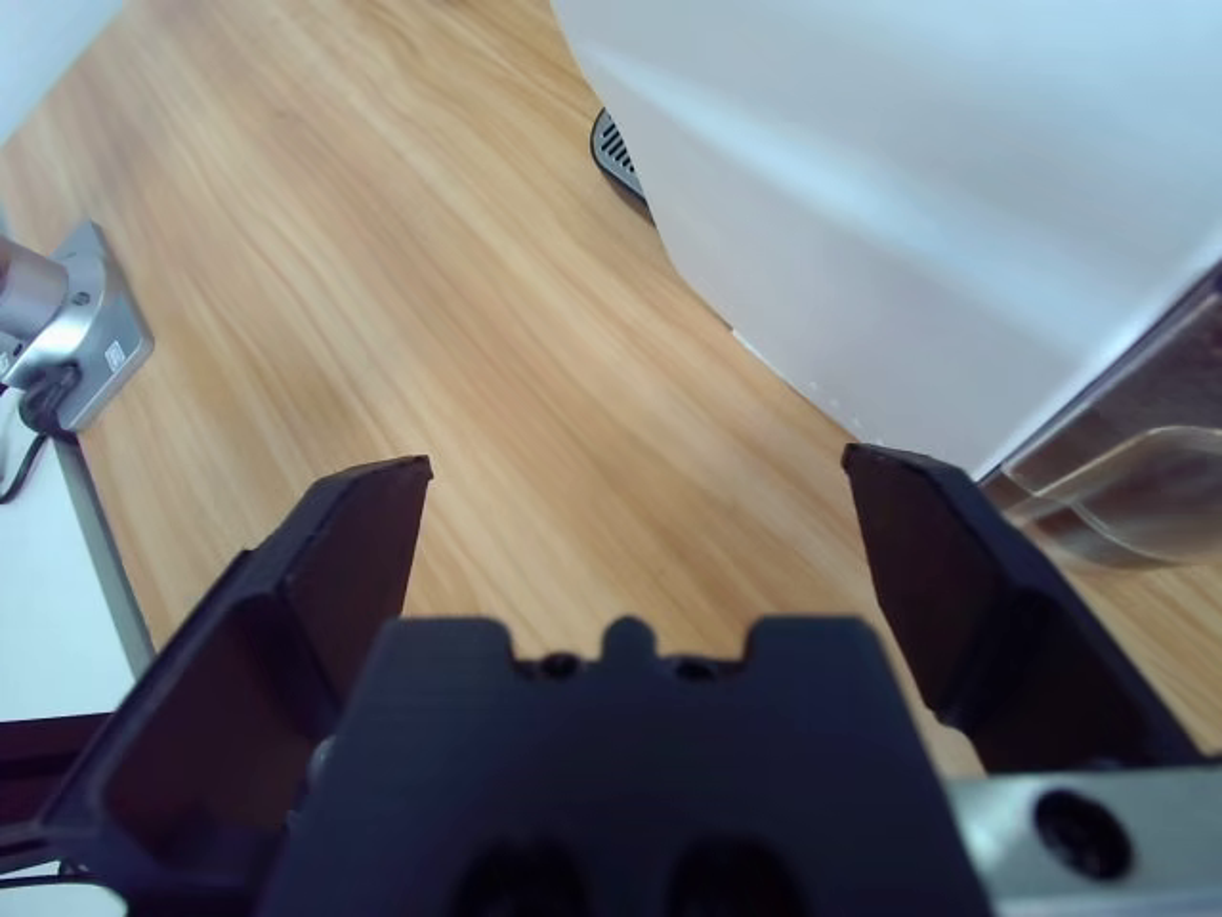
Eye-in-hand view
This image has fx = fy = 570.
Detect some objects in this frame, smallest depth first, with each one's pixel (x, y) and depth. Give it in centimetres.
1. silver metal bracket: [1137, 843]; 4.3 cm
2. white appliance: [942, 224]; 11.2 cm
3. clear plastic container: [1129, 472]; 13.1 cm
4. silver metal bracket: [98, 327]; 42.0 cm

